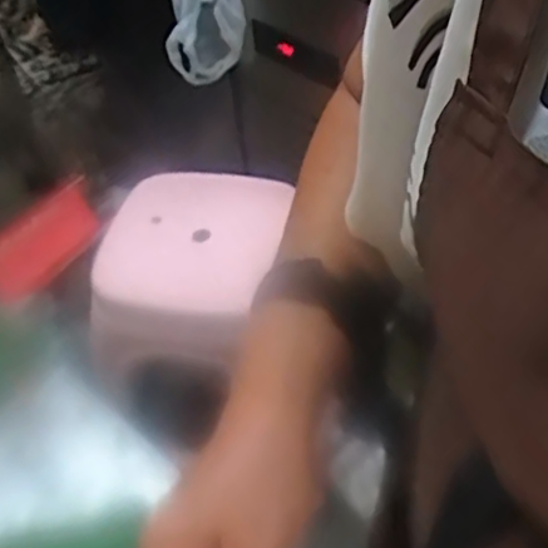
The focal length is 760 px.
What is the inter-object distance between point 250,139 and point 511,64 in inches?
52.07

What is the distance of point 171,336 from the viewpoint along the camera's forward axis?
1.203m

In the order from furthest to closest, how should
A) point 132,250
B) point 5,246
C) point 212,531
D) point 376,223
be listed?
point 5,246
point 132,250
point 376,223
point 212,531

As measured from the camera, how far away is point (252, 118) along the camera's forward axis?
1.524 metres

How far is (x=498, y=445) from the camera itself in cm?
23.9

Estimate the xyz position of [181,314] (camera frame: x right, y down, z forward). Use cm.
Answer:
(-14.8, 6.4, 120.9)

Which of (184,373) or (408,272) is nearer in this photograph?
(408,272)

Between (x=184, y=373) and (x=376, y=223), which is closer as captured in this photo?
(x=376, y=223)

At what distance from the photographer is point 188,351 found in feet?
3.998

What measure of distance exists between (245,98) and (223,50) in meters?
0.101

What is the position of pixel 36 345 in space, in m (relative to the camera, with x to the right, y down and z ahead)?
(-0.408, 0.123, 1.315)

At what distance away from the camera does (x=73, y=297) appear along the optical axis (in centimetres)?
130.9

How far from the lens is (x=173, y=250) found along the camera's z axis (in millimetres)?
1180

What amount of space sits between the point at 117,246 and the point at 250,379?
82.6 cm

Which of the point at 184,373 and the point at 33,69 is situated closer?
the point at 184,373

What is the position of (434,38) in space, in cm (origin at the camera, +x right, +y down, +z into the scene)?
(6.6, -9.7, 31.1)

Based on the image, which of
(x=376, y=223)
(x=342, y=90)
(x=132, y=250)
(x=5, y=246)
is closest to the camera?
(x=376, y=223)

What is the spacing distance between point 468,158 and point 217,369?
3.348 feet

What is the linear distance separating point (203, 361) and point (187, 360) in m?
0.028

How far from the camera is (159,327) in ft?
3.913

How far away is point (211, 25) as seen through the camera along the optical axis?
1.483 meters

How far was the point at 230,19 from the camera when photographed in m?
1.430

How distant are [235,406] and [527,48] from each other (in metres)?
0.191
